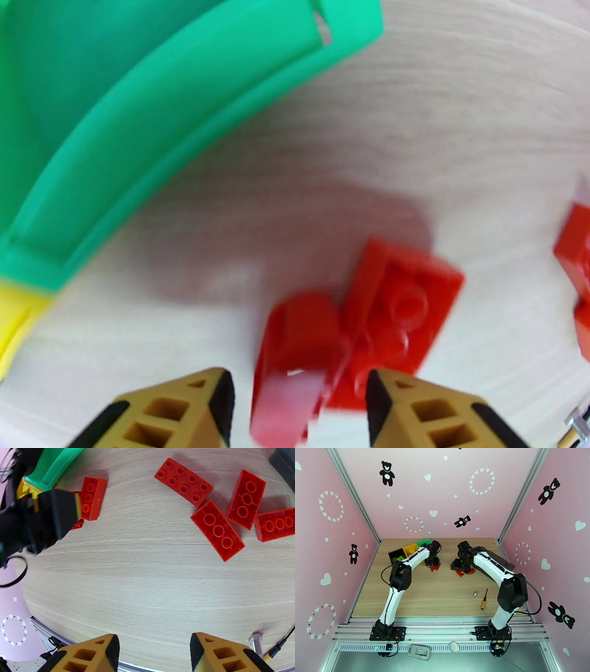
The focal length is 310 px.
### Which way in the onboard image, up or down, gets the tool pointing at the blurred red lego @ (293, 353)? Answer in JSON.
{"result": "up"}

